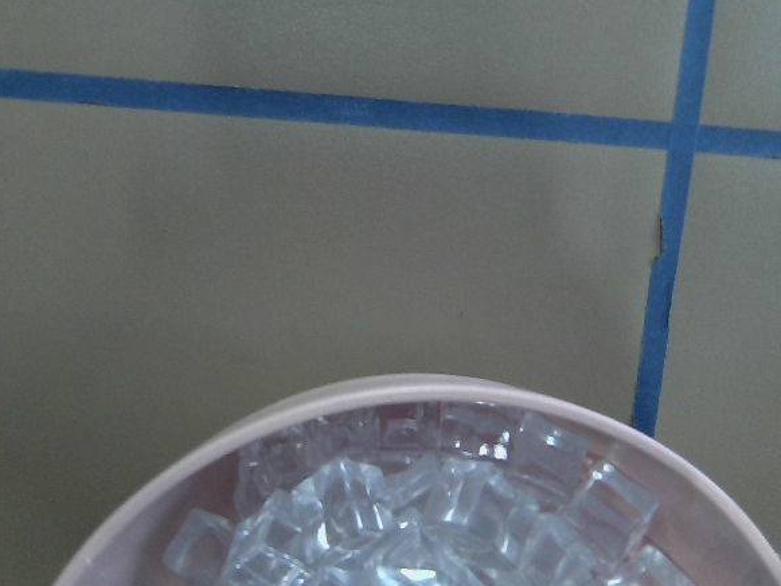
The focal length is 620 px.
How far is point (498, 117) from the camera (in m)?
0.224
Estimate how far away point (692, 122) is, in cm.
22.7
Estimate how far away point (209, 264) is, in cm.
22.7
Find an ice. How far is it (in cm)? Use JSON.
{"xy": [612, 510], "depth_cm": 18.4}
